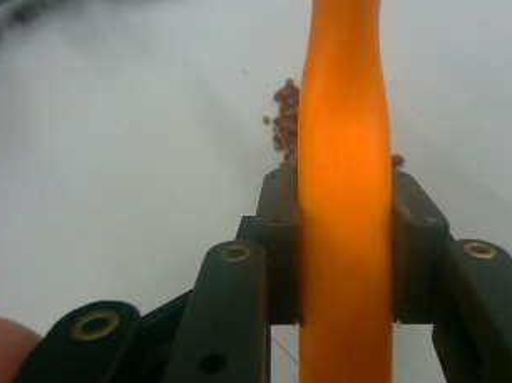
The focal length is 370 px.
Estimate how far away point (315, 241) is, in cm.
7.5
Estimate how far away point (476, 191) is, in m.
0.194
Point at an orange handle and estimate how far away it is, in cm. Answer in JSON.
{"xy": [345, 137], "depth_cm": 7.0}
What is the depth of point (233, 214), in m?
0.210
